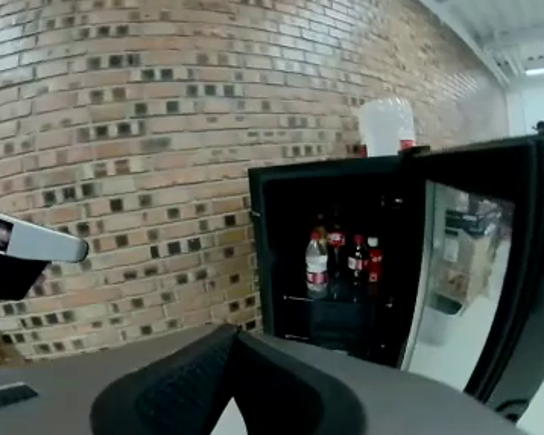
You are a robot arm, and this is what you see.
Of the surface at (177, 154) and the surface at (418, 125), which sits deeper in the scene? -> the surface at (418, 125)
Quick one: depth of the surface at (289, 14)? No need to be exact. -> 33in
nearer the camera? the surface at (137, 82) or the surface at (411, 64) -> the surface at (137, 82)
